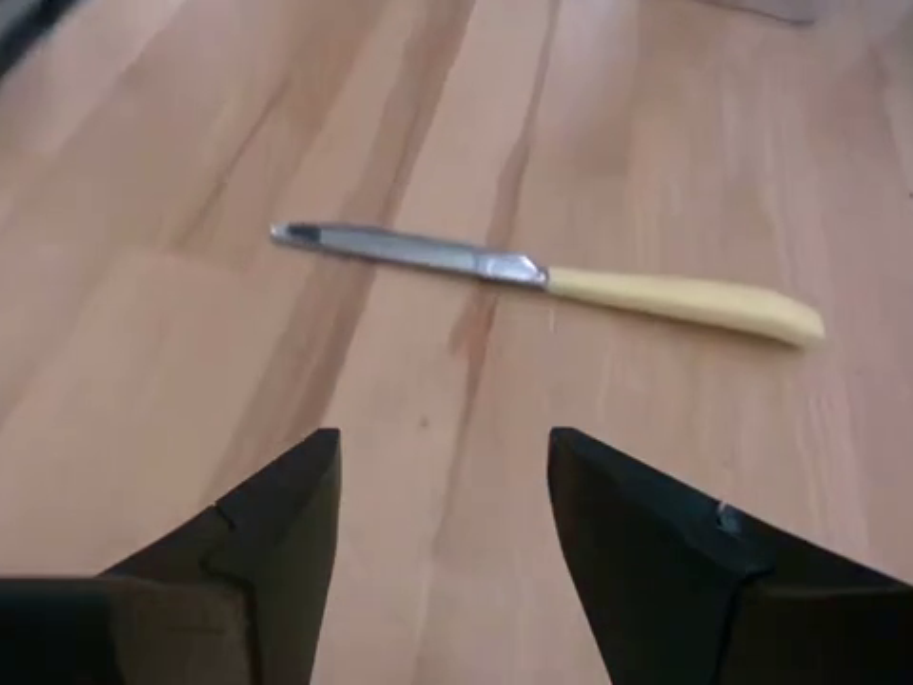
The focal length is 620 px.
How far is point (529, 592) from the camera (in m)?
0.179
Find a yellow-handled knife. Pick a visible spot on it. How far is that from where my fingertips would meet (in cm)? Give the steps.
Where the fingertips would meet: at (442, 450), depth ≈ 10.9 cm
Yellow-handled knife: at (729, 305), depth ≈ 23.6 cm
Forward = object depth − fingertip depth = 23.6 − 10.9 = 12.7 cm
Right of the fingertips ≈ 12.3 cm
Down from the fingertips ≈ -3.4 cm
Straight-line distance = √(forward² + right² + down²) = √(12.7² + 12.3² + (-3.4)²) = 18.0 cm
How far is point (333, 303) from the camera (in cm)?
22.3
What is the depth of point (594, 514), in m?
0.087
